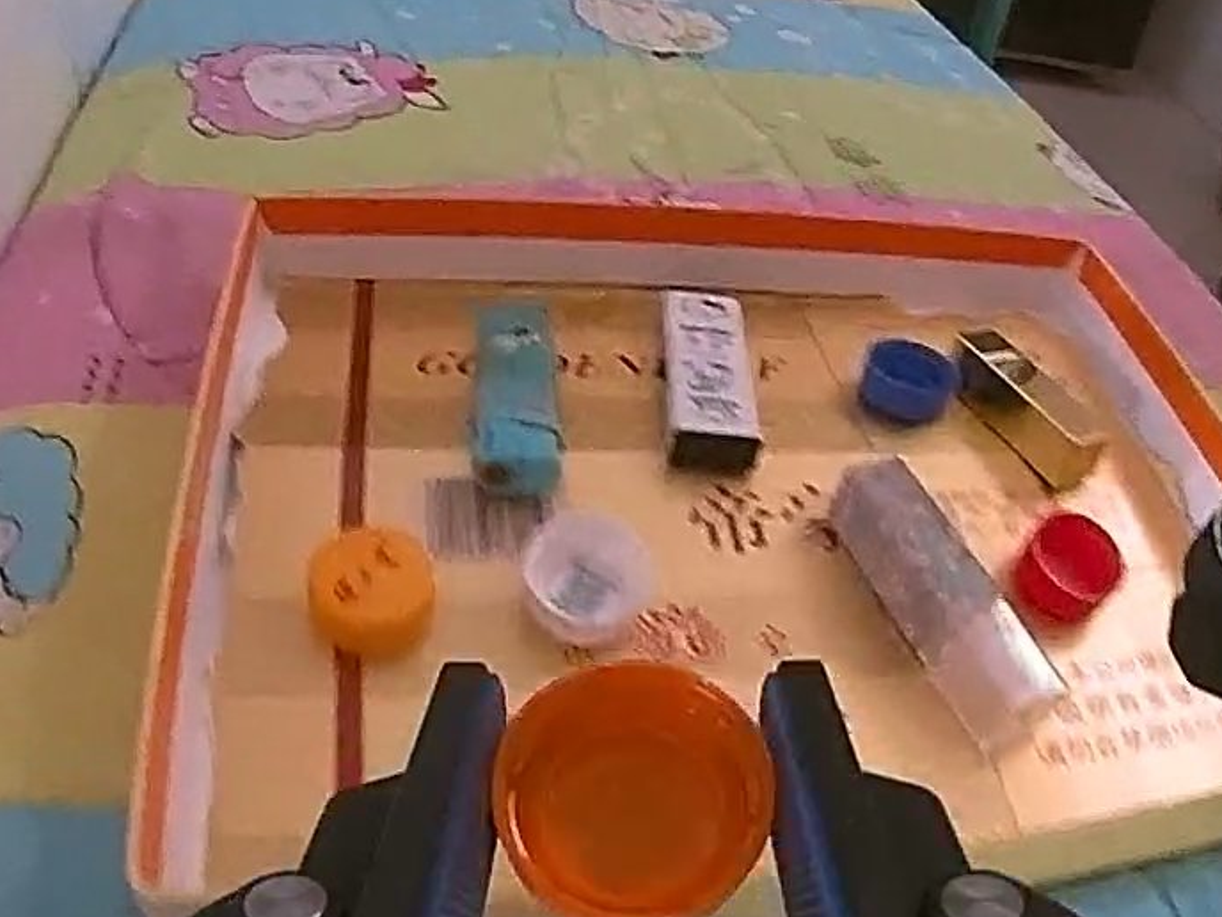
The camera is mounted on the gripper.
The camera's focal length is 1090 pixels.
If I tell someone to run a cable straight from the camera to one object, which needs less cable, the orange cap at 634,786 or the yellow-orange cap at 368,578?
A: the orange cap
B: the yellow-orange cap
A: the orange cap
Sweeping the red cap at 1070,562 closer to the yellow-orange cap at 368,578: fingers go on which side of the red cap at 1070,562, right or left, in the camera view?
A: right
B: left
A: right
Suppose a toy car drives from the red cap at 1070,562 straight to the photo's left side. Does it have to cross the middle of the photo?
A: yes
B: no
A: yes
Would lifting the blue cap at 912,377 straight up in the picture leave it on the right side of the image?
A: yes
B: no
A: yes
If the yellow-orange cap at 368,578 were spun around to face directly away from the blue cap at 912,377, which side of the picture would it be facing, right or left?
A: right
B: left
B: left
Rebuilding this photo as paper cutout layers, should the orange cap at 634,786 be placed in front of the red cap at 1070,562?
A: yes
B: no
A: yes
